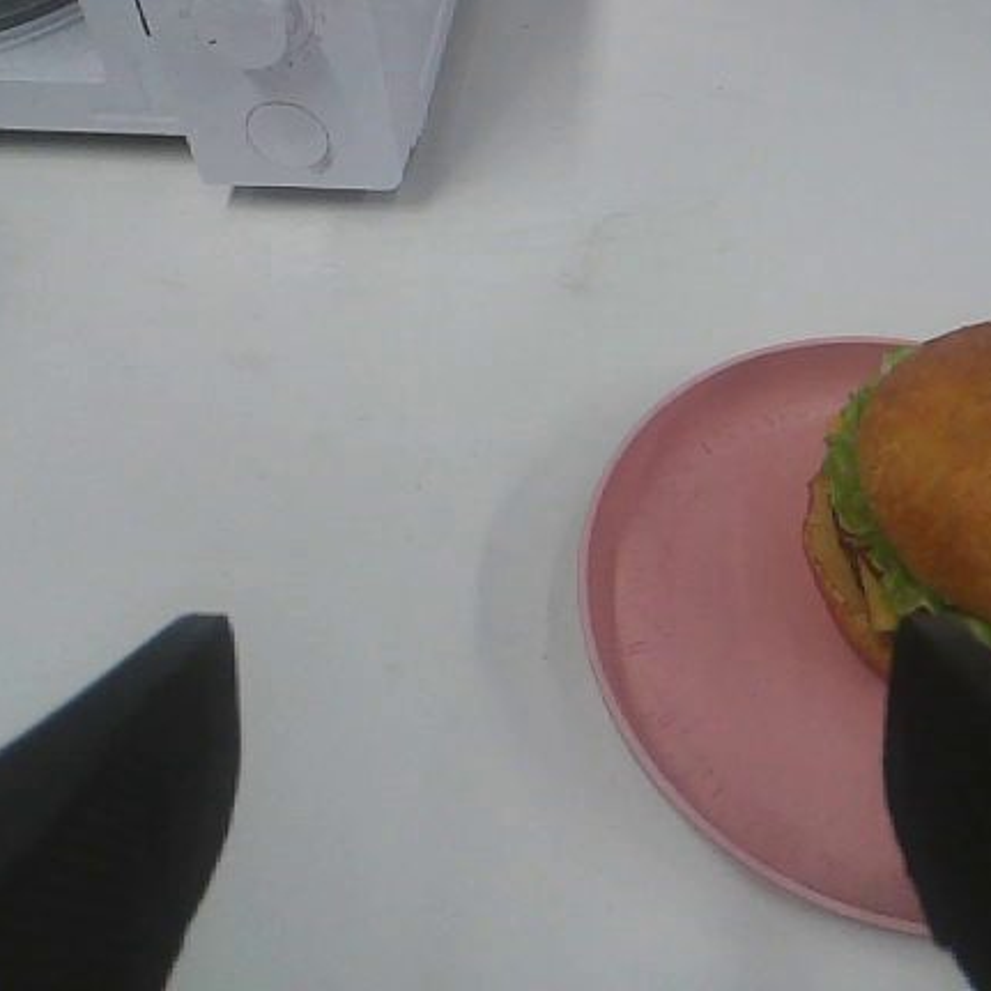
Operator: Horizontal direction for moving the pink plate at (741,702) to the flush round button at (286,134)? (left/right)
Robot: Left.
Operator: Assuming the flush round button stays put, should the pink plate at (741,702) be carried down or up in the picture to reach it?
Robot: Up.
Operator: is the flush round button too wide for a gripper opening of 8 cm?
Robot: No.
